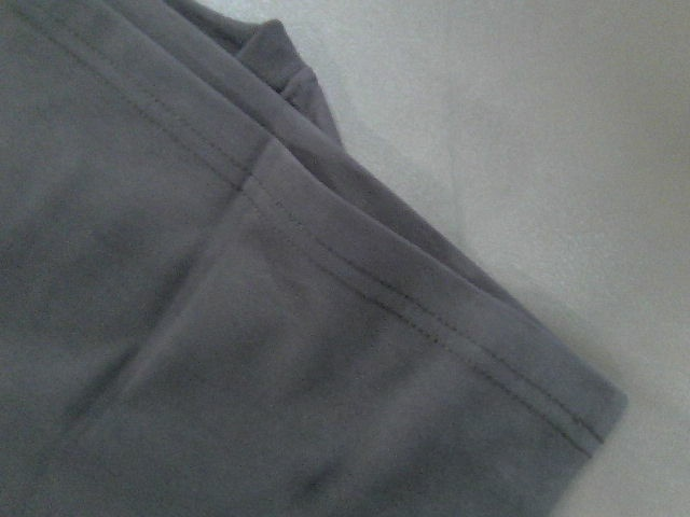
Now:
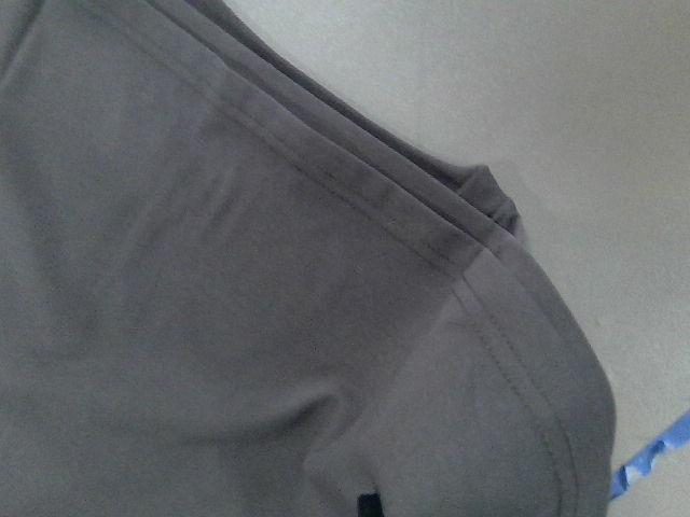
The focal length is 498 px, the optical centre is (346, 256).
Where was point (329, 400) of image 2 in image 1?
out of view
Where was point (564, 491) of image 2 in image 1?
out of view
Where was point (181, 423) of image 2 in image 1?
out of view
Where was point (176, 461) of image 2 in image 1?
out of view
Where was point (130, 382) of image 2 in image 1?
out of view
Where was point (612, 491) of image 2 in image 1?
out of view
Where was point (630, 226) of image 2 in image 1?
out of view
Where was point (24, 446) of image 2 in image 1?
out of view
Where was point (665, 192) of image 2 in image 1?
out of view
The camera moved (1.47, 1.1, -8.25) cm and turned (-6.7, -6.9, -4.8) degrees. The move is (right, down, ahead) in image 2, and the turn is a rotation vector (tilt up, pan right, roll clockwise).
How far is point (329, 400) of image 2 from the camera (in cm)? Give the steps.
In image 1: out of view, so can't triangulate
Depth ≈ 24.5 cm
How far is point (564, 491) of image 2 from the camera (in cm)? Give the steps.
In image 1: out of view, so can't triangulate
Depth ≈ 19.4 cm
